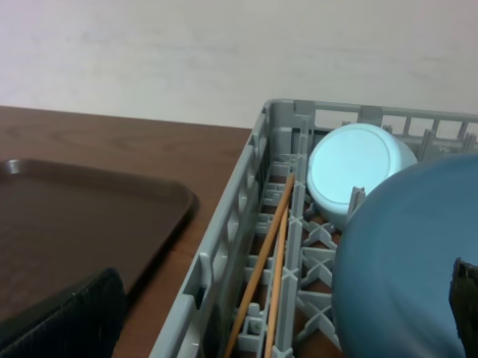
(1) Is the separation between the brown serving tray at [59, 220] and the tool tip below 600 mm?
(1) Yes (2) No
Solution: (1) Yes
